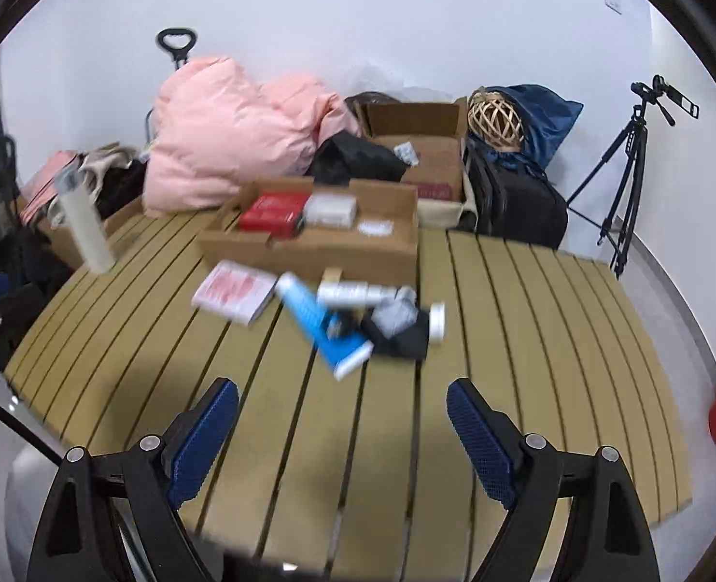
- How far is the surface at x=191, y=528 from where the picture was taken? (Unit: centimeters)
- 16.3 centimeters
- the red box near x=273, y=211 vs the slatted counter near x=517, y=339, which is further away
- the red box
- Of the surface at x=578, y=382 and the surface at x=404, y=459, which is a longer way from the camera?
- the surface at x=578, y=382
- Which is more close to camera, the surface at x=570, y=429 or the surface at x=376, y=201?
- the surface at x=570, y=429
- Please determine how far apart the red box near x=273, y=211 and the slatted counter near x=517, y=339 are. (Unit: centimeters)
- 41.4 centimeters
